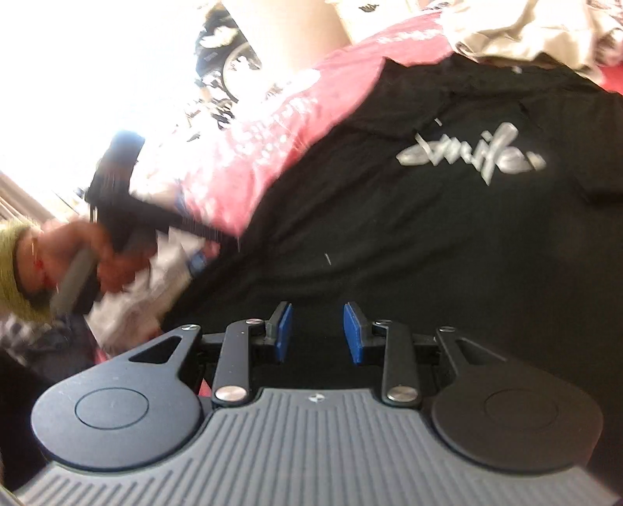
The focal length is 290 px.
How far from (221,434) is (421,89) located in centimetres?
42.4

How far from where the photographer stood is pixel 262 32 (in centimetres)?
118.9

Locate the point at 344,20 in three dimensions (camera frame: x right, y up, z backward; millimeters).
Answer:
(138, 1118, -1118)

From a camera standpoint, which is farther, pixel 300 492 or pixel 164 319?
pixel 164 319

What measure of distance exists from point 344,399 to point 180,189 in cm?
47.8

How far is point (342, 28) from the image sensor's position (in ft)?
4.036

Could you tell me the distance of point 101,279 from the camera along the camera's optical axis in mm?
194

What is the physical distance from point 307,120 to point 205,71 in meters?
1.617

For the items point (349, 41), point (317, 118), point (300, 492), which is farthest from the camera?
point (349, 41)

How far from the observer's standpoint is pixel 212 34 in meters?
1.329

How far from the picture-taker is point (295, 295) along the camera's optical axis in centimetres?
25.8

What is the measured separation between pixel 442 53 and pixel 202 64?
167.5 centimetres

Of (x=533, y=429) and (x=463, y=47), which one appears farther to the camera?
(x=463, y=47)

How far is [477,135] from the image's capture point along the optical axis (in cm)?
25.9

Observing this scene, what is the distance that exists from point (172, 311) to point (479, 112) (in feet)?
1.390

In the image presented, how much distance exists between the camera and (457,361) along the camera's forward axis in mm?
66

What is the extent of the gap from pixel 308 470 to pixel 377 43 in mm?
690

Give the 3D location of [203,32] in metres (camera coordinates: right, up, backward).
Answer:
(-0.693, 1.306, -1.323)

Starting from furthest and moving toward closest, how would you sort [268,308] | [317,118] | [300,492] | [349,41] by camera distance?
[349,41] → [317,118] → [268,308] → [300,492]

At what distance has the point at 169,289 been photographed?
0.296 meters

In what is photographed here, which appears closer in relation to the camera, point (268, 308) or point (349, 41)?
point (268, 308)

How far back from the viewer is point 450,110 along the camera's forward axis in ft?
0.977

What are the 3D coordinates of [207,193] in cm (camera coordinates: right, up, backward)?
(-16.7, 7.9, -41.7)
